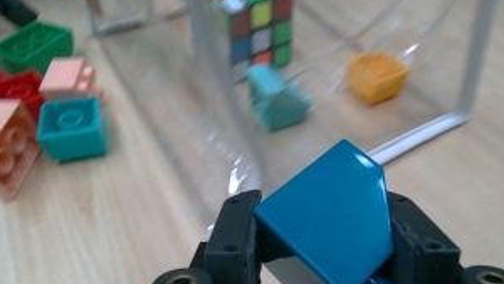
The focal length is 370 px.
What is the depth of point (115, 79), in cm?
27.4
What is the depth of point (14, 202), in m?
0.20
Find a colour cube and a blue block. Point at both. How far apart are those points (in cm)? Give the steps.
Colour cube: at (256, 12), depth ≈ 24.3 cm
Blue block: at (73, 138), depth ≈ 20.6 cm
Offset across the image ≈ 13.5 cm
Depth offset = 24.3 - 20.6 = 3.7 cm
Distance = sqrt(offset across the image^2 + depth offset^2) = sqrt(13.5^2 + 3.7^2) = 14.0 cm
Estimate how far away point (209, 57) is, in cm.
10.8
